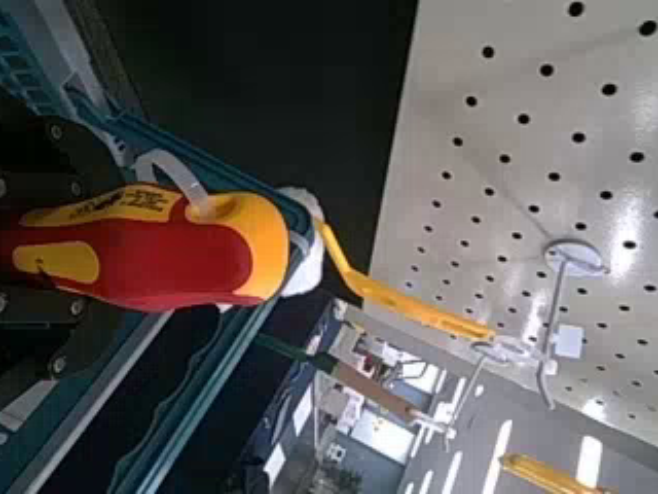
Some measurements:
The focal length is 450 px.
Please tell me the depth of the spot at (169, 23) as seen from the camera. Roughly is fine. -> 32 cm from the camera.
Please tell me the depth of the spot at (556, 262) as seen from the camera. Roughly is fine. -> 30 cm from the camera.
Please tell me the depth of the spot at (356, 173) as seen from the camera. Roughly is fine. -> 35 cm from the camera.
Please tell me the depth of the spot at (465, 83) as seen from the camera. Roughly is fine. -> 23 cm from the camera.
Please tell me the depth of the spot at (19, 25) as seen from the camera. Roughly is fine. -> 17 cm from the camera.
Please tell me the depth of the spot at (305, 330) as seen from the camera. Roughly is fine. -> 163 cm from the camera.
